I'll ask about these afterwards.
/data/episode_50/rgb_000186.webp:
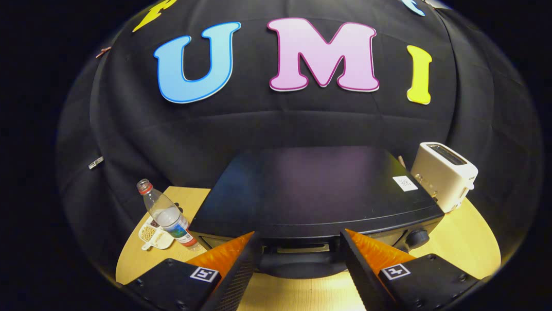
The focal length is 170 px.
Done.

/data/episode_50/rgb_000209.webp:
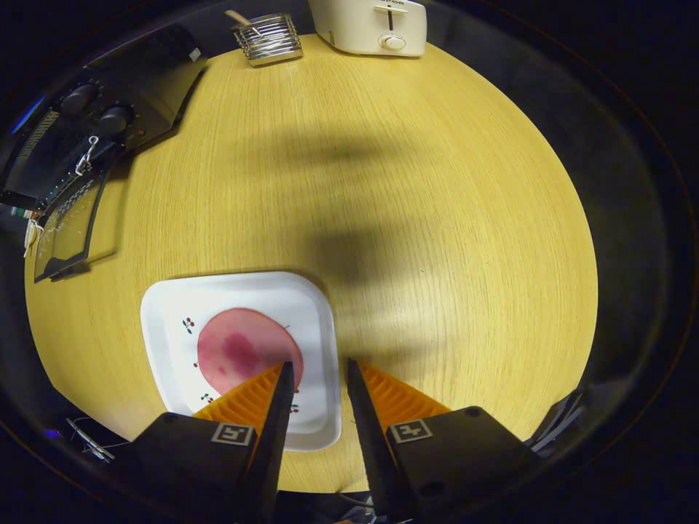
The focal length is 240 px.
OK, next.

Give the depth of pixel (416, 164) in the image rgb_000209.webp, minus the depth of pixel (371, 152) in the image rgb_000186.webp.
-13.6cm
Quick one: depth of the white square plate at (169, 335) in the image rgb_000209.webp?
14.7cm
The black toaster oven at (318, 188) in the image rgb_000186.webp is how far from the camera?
21.6cm
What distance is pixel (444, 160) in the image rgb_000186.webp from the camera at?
26.7cm
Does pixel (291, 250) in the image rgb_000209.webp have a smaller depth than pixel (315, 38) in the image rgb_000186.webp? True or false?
true
